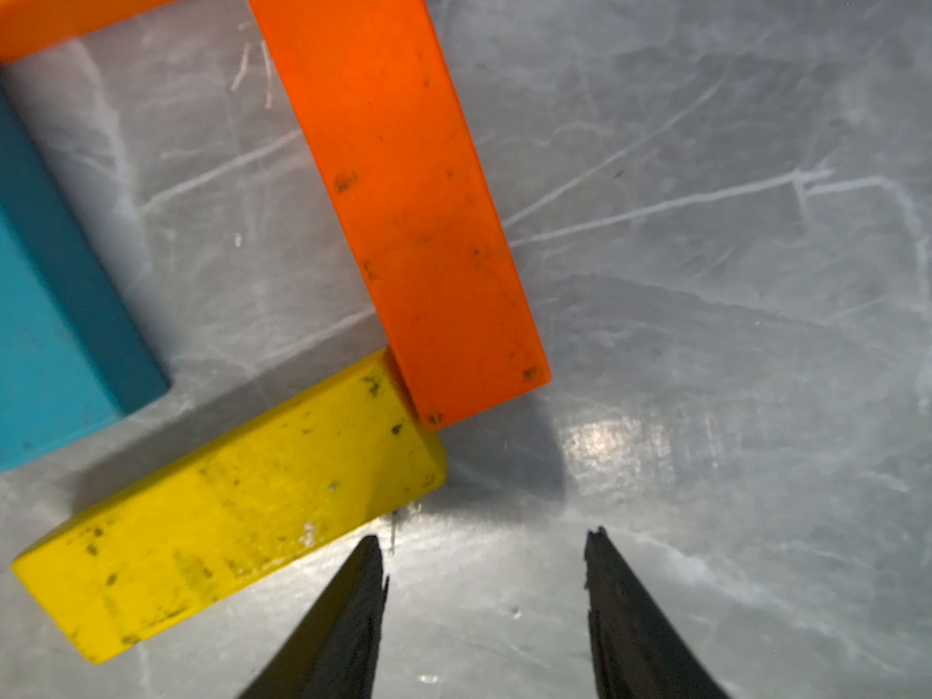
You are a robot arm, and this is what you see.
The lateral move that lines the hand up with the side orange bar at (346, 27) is 2.6 centimeters to the left.
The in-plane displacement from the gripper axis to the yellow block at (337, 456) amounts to 3.3 centimeters to the left and 2.4 centimeters up.
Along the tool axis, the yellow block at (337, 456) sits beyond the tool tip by 0.5 centimeters.
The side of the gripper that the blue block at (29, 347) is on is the left.
